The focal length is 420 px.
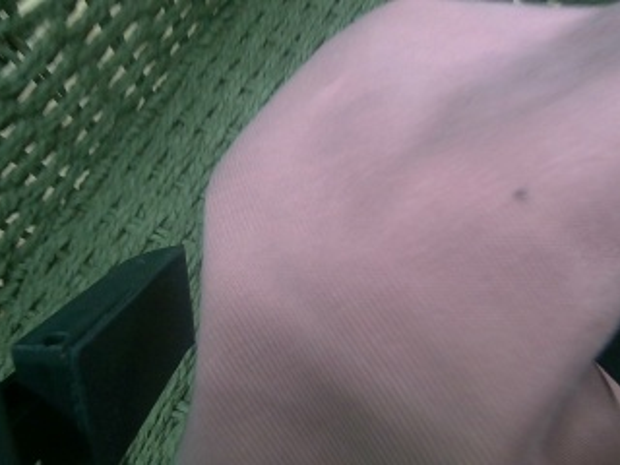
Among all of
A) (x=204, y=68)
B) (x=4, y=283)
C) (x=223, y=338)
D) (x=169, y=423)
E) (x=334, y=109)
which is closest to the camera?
(x=223, y=338)

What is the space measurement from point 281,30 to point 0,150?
122 millimetres

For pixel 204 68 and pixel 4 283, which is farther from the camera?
pixel 204 68

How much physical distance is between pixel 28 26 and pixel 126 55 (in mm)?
38

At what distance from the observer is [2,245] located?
0.156 m

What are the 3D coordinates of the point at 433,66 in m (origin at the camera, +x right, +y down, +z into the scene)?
(0.023, -0.031, 0.077)

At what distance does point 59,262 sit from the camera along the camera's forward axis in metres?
0.170

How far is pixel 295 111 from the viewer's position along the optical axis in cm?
8.5

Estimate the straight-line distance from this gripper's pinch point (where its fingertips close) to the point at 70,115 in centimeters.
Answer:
12.1

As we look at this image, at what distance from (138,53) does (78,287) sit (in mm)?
92

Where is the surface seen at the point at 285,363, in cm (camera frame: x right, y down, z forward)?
(-0.3, 1.7, 5.7)

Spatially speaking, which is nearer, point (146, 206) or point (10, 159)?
point (10, 159)

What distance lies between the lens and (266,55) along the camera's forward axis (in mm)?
193

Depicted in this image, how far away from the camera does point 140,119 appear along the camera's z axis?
18.6 centimetres

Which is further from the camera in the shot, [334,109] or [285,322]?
[334,109]

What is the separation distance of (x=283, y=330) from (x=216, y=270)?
1.4cm

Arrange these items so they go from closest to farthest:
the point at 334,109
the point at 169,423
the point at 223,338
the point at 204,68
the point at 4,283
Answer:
the point at 223,338 → the point at 334,109 → the point at 169,423 → the point at 4,283 → the point at 204,68

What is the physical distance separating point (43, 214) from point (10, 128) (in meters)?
0.038

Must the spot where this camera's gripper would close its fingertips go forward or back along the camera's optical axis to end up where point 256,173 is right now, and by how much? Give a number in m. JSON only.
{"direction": "back", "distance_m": 0.037}

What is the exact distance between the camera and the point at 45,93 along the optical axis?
0.465 ft

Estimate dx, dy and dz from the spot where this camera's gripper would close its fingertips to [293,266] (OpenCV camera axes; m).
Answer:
(-0.021, -0.002, -0.053)

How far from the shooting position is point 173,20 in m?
0.175

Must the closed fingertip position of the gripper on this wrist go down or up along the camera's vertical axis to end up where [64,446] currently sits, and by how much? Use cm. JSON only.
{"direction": "down", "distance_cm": 2.3}

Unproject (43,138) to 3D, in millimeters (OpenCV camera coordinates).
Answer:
(-89, -32, 150)

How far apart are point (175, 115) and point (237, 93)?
0.091 ft

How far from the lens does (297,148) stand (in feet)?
0.252

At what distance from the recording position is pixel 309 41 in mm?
192
